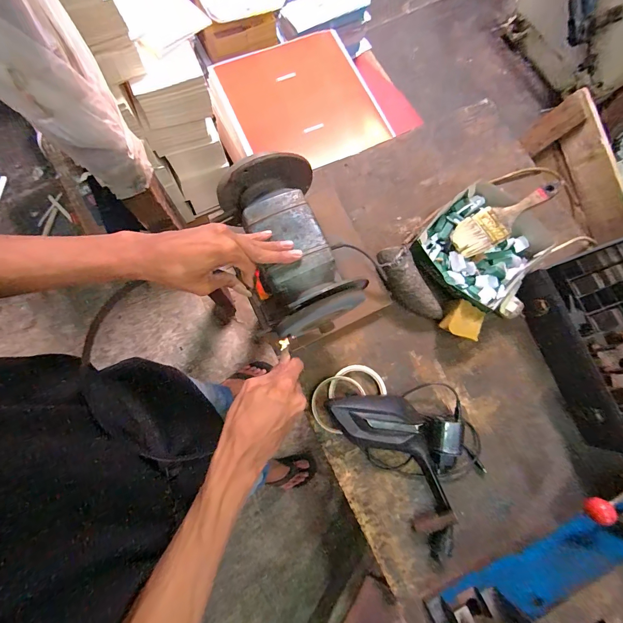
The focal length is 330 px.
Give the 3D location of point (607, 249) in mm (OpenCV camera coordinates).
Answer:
(464, -98, 521)

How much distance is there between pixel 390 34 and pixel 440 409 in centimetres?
193.0

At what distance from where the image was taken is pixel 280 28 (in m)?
1.257

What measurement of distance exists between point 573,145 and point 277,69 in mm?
966

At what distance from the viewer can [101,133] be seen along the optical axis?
392 mm

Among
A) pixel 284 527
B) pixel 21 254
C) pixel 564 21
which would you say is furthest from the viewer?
pixel 564 21

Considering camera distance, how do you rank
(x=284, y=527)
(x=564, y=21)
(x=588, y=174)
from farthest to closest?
1. (x=564, y=21)
2. (x=284, y=527)
3. (x=588, y=174)

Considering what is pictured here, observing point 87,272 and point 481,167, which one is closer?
point 87,272

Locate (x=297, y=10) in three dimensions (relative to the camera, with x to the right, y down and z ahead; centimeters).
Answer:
(-5.4, -113.3, 125.1)

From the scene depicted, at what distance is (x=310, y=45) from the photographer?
1.182m

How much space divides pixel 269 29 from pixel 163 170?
68.7 centimetres

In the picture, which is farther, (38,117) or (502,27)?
(502,27)

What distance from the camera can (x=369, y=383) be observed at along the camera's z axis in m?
0.535

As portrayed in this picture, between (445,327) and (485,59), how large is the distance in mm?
1818

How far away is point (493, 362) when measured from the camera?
0.553m

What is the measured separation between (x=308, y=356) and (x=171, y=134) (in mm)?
787

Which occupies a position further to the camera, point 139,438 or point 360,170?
point 360,170

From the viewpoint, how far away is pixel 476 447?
513mm

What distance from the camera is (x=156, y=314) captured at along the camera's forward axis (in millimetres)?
1361

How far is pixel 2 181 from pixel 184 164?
1111 mm

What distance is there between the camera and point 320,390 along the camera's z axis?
538mm

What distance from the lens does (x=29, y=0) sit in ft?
0.944

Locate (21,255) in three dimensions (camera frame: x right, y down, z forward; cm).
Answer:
(-25.8, -5.0, 29.6)
